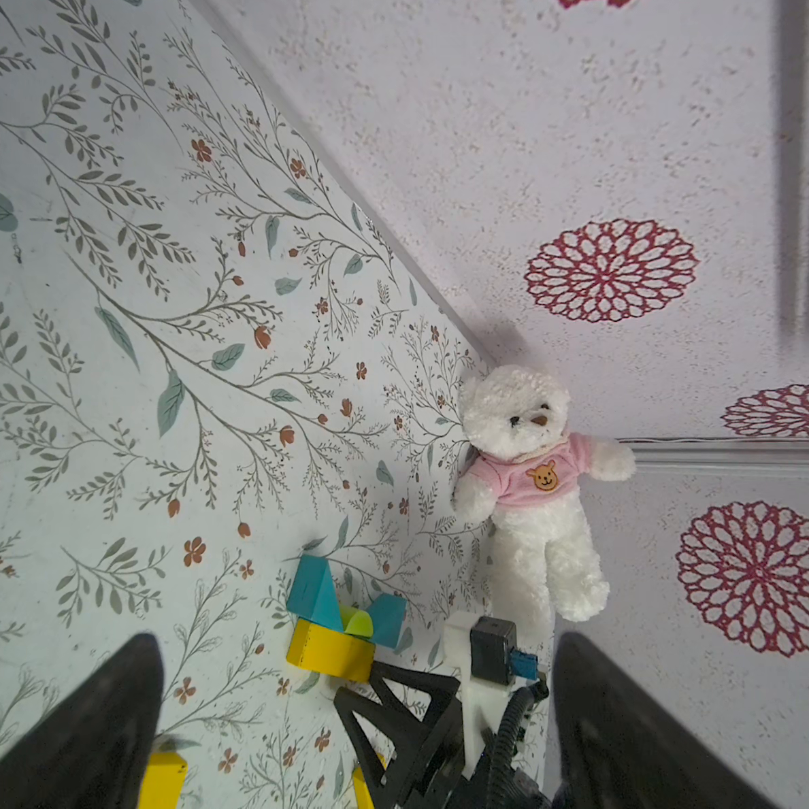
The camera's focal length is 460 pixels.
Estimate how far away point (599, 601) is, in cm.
56.4
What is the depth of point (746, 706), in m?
0.661
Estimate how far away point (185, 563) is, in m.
0.295
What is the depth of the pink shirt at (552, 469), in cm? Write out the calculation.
True size ≈ 13.2 cm
Edge pixels: (488, 484), (590, 462)
Size in pixels = √((590 - 488)² + (484 - 462)²) = 104 px
Distance = focal length × true size / size in pixels = 460 × 13.2 / 104 = 58.4 cm
